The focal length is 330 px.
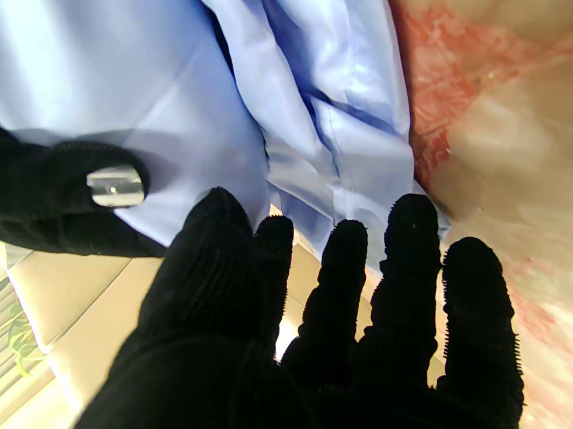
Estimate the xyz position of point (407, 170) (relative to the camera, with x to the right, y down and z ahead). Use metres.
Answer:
(0.052, -0.019, 0.141)

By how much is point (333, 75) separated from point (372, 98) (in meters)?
0.017

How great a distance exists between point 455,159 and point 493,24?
5.6cm

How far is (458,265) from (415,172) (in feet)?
0.219

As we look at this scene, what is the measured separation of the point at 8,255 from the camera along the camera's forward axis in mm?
633

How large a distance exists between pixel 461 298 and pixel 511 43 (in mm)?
76

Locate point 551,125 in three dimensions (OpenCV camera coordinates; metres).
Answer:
(0.080, -0.027, 0.099)

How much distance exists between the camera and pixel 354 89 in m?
0.128

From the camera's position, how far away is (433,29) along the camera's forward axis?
0.105 meters

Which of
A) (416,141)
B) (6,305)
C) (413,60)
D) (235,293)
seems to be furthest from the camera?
(6,305)

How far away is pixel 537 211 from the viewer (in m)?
0.124

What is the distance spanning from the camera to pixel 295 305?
0.449m

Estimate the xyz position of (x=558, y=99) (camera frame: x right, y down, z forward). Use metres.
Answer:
(0.077, -0.032, 0.093)

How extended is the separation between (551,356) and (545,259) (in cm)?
8.7

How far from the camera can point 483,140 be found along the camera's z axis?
0.395ft

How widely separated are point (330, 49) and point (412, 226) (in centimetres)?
6.9

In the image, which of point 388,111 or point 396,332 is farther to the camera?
point 388,111

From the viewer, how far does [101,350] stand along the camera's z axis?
0.478 meters

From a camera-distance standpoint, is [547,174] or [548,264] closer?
[547,174]

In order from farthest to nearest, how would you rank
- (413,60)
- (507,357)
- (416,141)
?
1. (416,141)
2. (413,60)
3. (507,357)

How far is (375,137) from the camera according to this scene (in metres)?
0.134

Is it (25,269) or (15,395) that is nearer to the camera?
(15,395)

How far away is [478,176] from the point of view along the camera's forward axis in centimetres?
13.4
